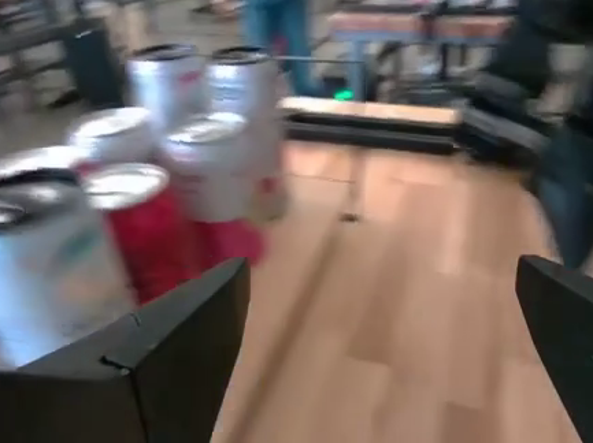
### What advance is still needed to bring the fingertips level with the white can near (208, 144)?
21.1 cm.

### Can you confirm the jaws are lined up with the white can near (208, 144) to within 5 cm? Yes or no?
No.

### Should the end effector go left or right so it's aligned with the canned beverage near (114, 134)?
Left.

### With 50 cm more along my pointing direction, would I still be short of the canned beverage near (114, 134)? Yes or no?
No.

